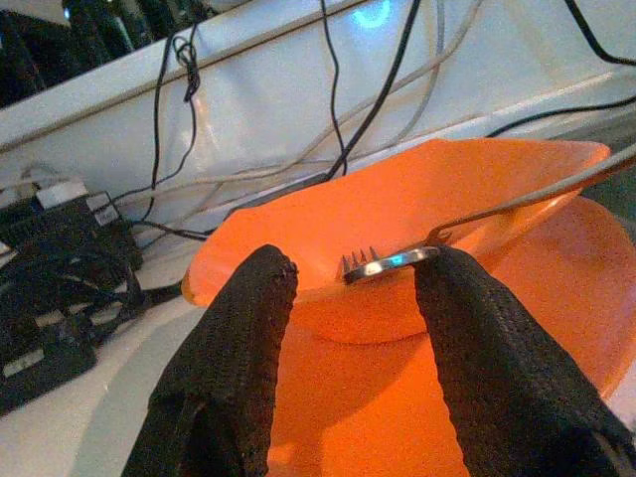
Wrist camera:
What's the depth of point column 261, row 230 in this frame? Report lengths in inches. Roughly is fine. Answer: 10in
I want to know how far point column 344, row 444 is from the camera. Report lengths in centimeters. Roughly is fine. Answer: 14cm
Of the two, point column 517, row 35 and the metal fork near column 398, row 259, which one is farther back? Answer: point column 517, row 35
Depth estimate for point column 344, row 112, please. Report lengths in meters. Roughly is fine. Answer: 0.47m
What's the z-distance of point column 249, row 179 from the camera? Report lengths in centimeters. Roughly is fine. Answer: 49cm
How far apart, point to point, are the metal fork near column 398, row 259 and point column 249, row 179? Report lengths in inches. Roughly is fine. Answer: 17in
